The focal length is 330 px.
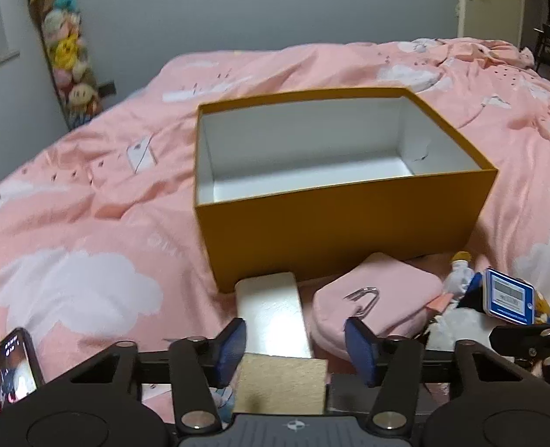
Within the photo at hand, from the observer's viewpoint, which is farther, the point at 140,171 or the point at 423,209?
the point at 140,171

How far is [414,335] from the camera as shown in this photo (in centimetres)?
24.0

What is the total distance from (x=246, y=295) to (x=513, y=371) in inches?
10.05

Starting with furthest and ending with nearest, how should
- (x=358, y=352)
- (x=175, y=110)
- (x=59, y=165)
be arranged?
1. (x=175, y=110)
2. (x=59, y=165)
3. (x=358, y=352)

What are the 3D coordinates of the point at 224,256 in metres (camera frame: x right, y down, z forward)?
(-0.045, 0.029, 0.287)

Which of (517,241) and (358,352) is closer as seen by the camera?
(358,352)

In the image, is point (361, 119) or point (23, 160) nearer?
point (361, 119)

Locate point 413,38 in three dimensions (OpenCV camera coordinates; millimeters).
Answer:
(894, -1262, 1775)

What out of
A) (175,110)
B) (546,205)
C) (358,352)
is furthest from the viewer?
(175,110)

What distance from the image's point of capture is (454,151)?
337 millimetres

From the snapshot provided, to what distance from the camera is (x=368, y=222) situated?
0.286 meters

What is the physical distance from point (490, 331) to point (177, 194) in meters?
0.391

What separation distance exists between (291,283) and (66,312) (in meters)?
0.198

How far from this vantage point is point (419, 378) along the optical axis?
75 mm

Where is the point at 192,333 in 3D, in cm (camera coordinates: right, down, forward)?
(-6.8, 8.8, 24.7)

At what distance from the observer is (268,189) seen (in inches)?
17.65

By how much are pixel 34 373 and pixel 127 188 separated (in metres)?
0.325

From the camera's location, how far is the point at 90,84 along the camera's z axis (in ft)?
5.601

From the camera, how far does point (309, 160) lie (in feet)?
1.603

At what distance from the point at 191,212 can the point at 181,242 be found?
5.8 centimetres

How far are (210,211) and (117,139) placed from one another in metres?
0.452

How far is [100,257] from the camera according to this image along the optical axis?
25.1 cm

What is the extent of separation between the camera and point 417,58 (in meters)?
0.852
